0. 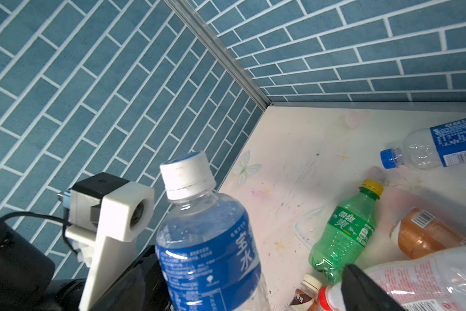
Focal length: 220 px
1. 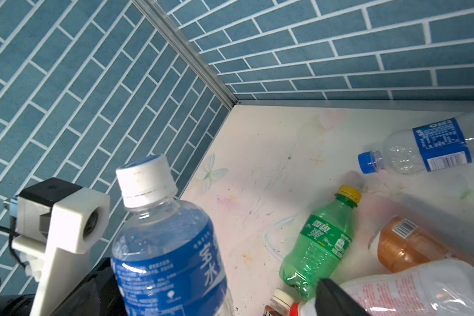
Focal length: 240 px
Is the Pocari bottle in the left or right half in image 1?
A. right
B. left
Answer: A
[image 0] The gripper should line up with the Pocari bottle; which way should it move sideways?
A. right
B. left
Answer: A
